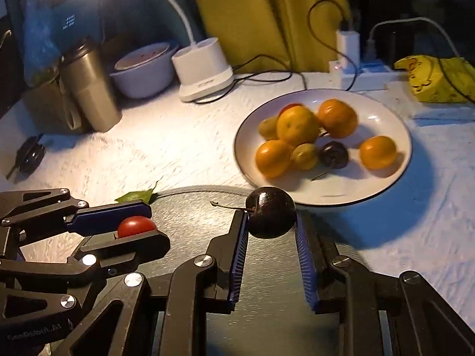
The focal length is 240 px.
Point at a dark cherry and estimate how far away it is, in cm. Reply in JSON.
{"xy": [270, 217], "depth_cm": 11.1}
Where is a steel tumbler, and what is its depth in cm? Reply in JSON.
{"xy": [87, 85], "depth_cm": 28.4}
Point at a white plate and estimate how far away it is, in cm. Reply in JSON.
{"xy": [385, 112], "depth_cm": 24.1}
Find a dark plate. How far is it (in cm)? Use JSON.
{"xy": [274, 306], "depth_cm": 13.8}
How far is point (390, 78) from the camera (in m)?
0.31
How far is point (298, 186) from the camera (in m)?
0.21
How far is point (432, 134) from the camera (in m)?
0.24
